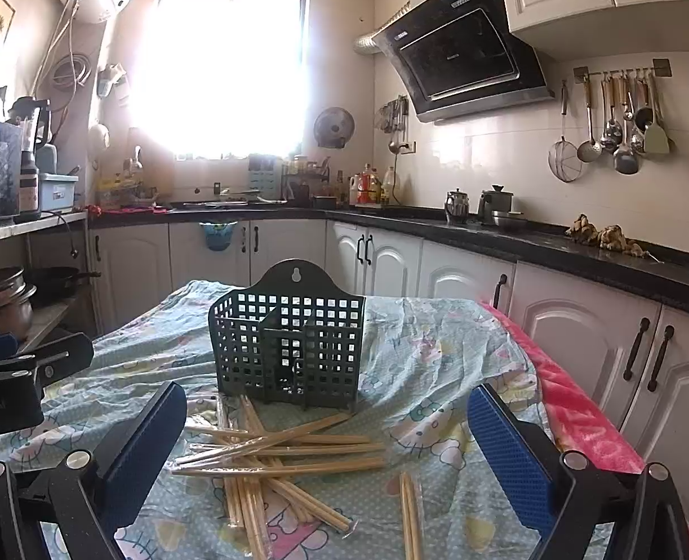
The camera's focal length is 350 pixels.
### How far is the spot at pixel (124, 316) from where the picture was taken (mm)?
1495 millimeters

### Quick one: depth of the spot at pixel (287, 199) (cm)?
220.8 centimeters

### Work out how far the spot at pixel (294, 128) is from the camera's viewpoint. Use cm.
220.3 centimeters

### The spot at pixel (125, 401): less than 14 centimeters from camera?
Nope

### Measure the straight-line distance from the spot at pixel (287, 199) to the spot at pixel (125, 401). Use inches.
78.1 inches

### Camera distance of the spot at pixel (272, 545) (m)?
0.197 meters

